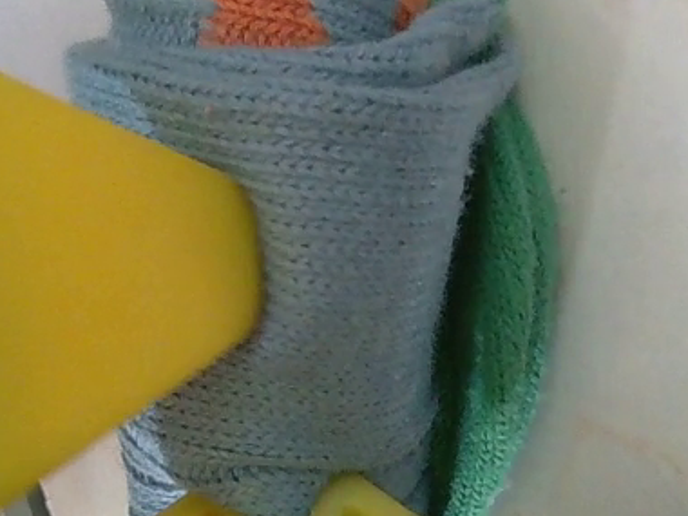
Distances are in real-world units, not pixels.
Prompt: distance from point (571, 176) to point (652, 321)?
Response: ~2.0 cm

Prompt: How far is point (381, 93) from where the picture was taken?
Response: ~7.1 cm

Prompt: Depth check: is point (571, 176) in front of point (328, 91) from the camera's point of view?
Response: no

Prompt: What is the distance between the camera and point (652, 321)?
Response: ~8.7 cm

